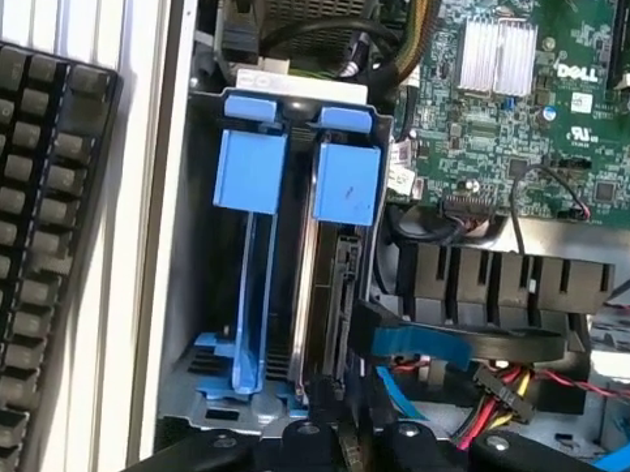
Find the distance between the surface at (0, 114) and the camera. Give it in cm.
28.6 cm

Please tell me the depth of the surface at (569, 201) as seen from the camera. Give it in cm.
32.4 cm

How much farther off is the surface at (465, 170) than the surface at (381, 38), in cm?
8.1 cm

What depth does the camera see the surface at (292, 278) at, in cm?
21.8 cm

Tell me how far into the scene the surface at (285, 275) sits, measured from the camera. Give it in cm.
22.0 cm

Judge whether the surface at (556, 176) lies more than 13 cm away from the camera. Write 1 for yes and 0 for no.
1

